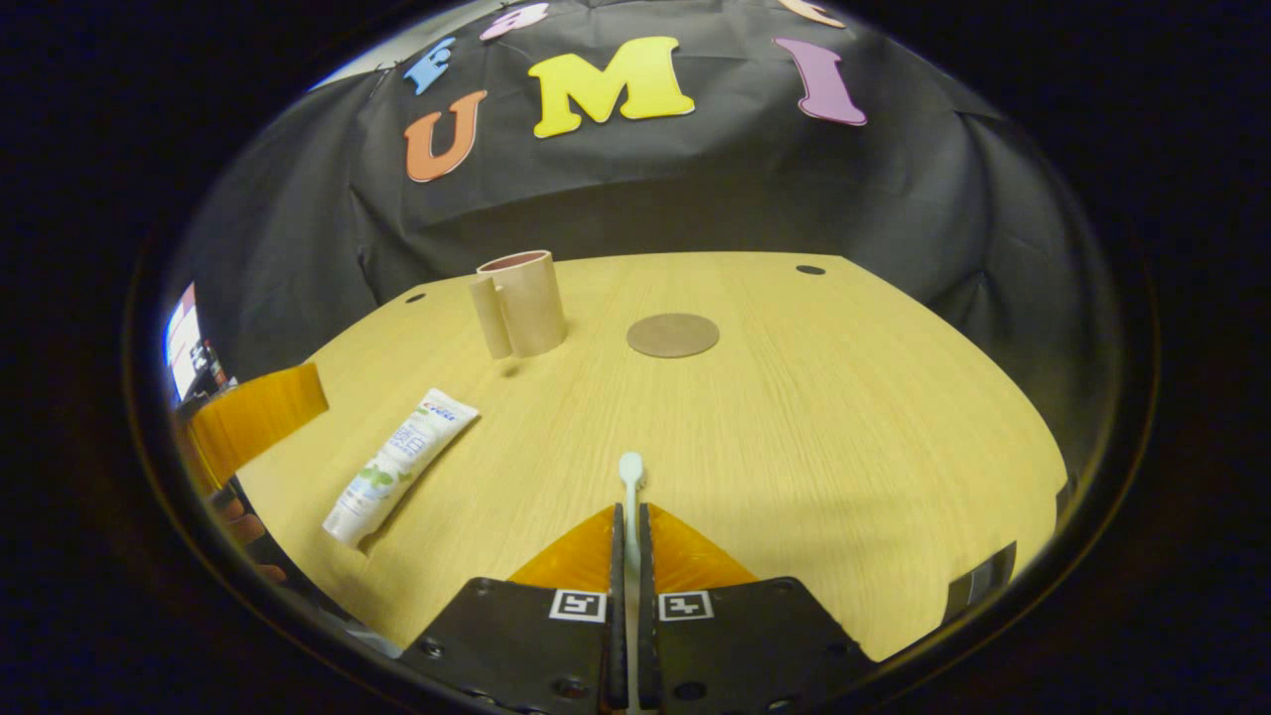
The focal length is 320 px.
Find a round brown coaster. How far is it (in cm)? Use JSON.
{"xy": [672, 334], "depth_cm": 30.5}
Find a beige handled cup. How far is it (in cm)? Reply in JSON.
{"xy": [513, 289], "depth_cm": 25.3}
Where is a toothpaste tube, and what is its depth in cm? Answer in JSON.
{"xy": [443, 415], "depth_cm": 20.0}
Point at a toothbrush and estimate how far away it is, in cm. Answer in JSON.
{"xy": [629, 465], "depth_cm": 16.4}
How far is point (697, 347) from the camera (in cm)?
27.8
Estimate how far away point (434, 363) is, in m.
0.31
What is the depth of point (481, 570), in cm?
11.1
